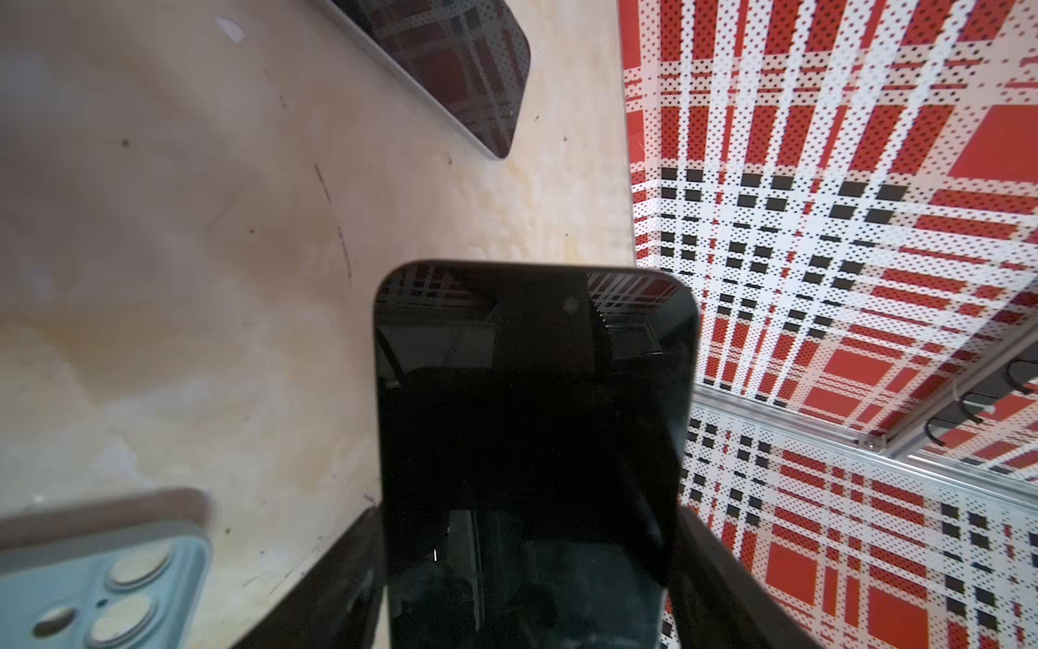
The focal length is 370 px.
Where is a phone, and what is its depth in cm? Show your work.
Location: (499, 550)
Edge pixels: (381, 454), (682, 455)
Span in pixels = sqrt((682 - 381)^2 + (455 - 454)^2) = 301 px
Actual span: about 6.9 cm
Distance = focal length * actual span / span in pixels = 370 * 6.9 / 301 = 8.5 cm
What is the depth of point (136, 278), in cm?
10.6
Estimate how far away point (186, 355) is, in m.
0.120
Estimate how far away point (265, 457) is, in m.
0.150
